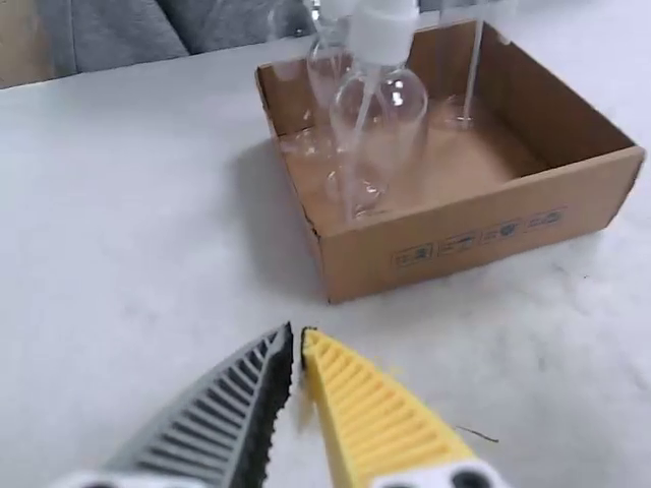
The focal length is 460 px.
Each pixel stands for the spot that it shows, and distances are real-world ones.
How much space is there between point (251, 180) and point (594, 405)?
0.846 feet

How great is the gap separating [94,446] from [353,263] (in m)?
0.164

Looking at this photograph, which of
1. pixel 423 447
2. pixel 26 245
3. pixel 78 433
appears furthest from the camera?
pixel 26 245

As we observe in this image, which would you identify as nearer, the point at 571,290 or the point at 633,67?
the point at 571,290

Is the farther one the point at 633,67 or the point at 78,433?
the point at 633,67

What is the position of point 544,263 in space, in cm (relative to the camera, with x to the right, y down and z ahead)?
(13.6, 1.1, 28.6)

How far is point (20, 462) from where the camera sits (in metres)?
0.231

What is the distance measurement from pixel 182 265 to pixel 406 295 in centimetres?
14.5

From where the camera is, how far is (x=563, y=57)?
0.408 metres

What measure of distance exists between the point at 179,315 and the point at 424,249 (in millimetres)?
151

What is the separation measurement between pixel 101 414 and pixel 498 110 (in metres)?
0.361

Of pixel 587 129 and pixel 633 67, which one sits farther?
pixel 633 67

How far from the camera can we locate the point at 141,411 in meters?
0.244

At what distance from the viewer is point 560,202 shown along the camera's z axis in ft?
0.877

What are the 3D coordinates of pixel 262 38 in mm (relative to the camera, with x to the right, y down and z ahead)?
(-66, -217, 480)

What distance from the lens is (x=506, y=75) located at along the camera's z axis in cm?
36.6

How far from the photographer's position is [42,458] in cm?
23.2

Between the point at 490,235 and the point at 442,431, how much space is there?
0.201 metres

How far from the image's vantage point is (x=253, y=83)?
42.7cm

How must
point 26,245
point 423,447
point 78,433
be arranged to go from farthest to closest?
point 26,245
point 78,433
point 423,447

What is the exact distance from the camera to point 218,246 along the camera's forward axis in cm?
30.8

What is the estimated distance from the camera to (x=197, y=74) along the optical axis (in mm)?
439

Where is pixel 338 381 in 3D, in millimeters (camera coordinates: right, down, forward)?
(3, 32, 108)
